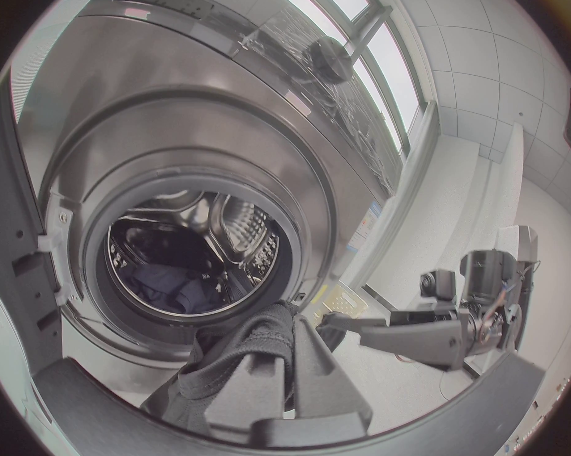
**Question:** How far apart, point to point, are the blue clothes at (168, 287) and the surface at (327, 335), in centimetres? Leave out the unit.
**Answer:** 52.9

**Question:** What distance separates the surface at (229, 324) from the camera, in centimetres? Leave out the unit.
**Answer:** 29.4

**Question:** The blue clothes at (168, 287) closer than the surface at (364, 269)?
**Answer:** Yes

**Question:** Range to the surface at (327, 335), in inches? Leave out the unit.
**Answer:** 19.7

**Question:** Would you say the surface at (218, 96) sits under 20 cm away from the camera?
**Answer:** Yes

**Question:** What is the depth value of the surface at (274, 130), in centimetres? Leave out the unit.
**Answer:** 15.0

